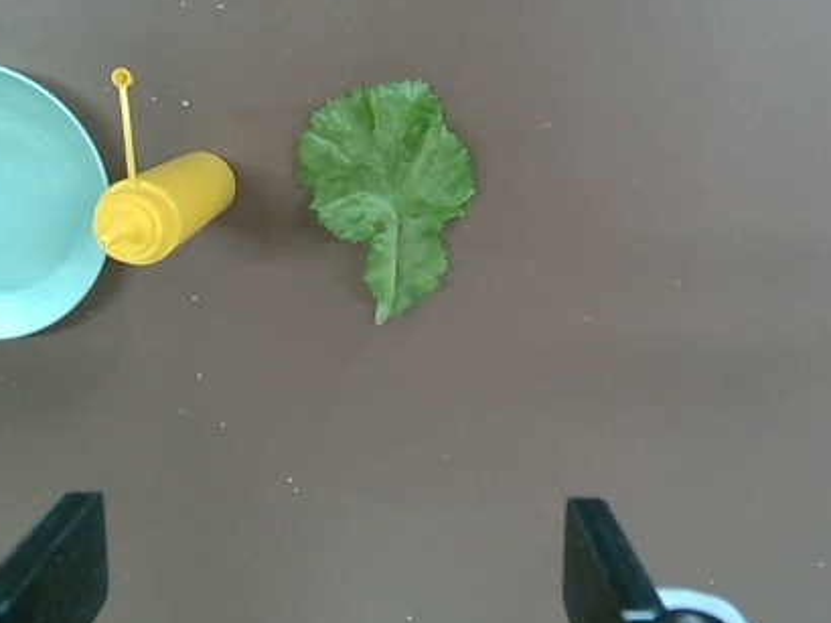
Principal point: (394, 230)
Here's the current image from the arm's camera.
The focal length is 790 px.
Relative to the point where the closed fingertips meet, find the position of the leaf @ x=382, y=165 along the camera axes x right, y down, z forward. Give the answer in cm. (0.2, -10.5, 38.0)
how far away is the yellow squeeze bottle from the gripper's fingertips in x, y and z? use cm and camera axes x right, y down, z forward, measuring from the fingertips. (-11.3, -7.5, 26.3)
